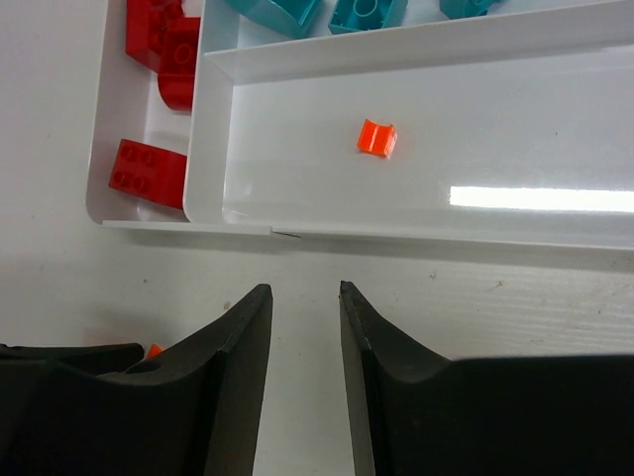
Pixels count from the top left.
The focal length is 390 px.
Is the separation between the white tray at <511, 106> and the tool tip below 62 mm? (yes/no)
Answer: No
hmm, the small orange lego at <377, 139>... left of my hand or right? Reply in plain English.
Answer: In the photo, the small orange lego at <377, 139> is found to the right of the gripper.
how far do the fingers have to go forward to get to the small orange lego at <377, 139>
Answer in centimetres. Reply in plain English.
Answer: The forward offset of the small orange lego at <377, 139> from the gripper's fingertips along the gripper's axis is 9.9 cm.
